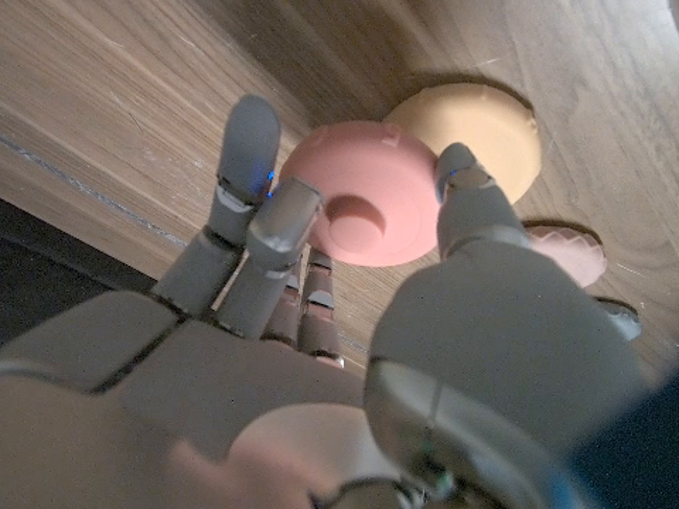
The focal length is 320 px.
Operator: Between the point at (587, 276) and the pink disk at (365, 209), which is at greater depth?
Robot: the point at (587, 276)
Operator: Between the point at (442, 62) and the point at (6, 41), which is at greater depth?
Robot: the point at (6, 41)
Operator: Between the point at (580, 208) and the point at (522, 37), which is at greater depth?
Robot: the point at (580, 208)
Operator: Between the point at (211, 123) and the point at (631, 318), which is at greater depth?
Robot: the point at (631, 318)
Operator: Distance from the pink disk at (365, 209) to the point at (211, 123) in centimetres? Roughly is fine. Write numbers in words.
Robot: seventeen centimetres
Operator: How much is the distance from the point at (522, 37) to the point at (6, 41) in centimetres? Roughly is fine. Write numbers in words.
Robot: thirty-five centimetres
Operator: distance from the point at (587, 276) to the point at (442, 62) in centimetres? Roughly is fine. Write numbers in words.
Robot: eighteen centimetres
